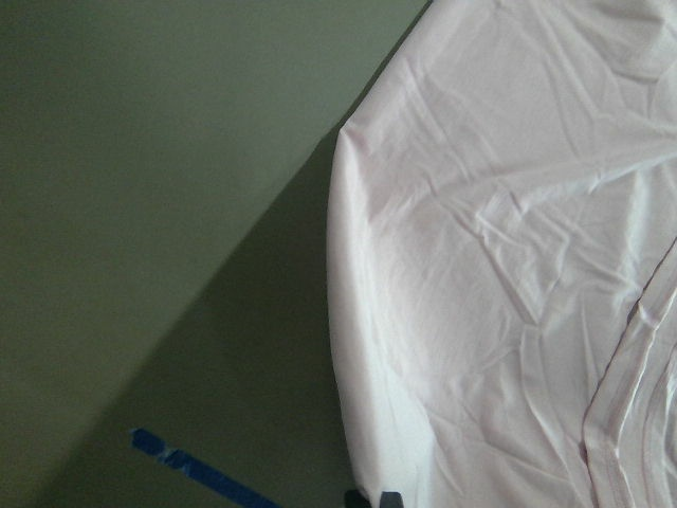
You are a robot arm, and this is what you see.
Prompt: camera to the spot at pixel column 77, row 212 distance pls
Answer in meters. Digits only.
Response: 0.259

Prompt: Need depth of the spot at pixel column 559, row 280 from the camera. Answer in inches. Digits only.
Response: 13.8

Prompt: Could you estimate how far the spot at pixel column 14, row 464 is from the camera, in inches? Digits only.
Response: 9.8

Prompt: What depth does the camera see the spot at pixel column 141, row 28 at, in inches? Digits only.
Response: 10.6

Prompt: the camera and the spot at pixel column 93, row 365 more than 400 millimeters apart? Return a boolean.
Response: False

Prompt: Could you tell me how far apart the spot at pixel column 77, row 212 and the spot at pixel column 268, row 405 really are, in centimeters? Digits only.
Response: 14.9

